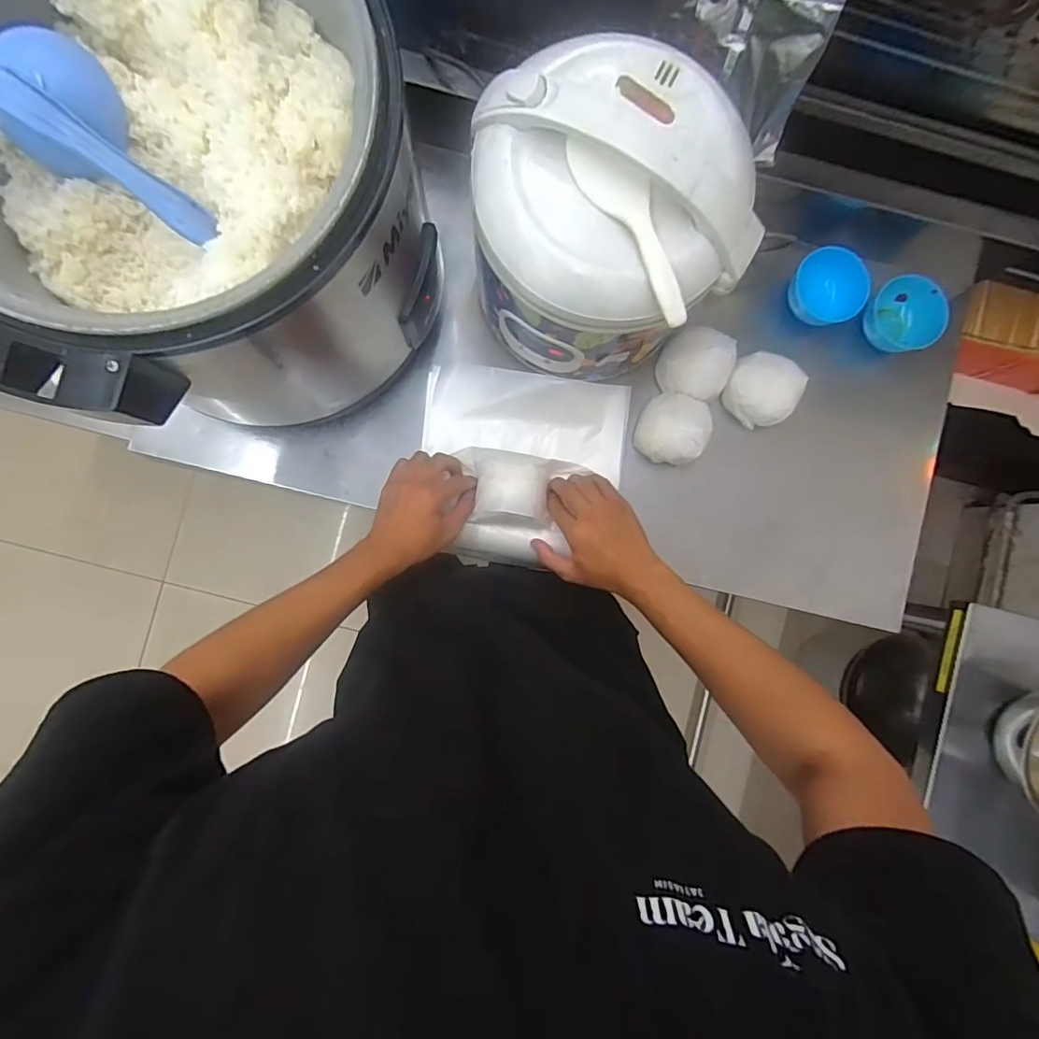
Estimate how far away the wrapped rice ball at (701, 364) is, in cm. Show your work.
Opposite edges: (655, 365), (735, 365)
Physical size ≈ 9.8 cm
Size in pixels = 735 - 655 = 80 px
Focal length ≈ 530 px
Distance = focal length * physical size / size in pixels = 530 * 9.8 / 80 = 64.9 cm
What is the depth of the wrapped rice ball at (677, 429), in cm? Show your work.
Opposite edges: (634, 429), (712, 429)
Physical size ≈ 9.6 cm
Size in pixels = 712 - 634 = 78 px
Distance = focal length * physical size / size in pixels = 530 * 9.6 / 78 = 65.2 cm
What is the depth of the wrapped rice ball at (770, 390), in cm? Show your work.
Opposite edges: (783, 356), (747, 428)
Physical size ≈ 10.0 cm
Size in pixels = sqrt((783 - 747)^2 + (428 - 356)^2) = 80 px
Distance = focal length * physical size / size in pixels = 530 * 10.0 / 80 = 66.2 cm
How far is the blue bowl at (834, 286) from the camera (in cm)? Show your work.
Opposite edges: (788, 286), (871, 286)
Physical size ≈ 10.4 cm
Size in pixels = 871 - 788 = 83 px
Distance = focal length * physical size / size in pixels = 530 * 10.4 / 83 = 66.4 cm
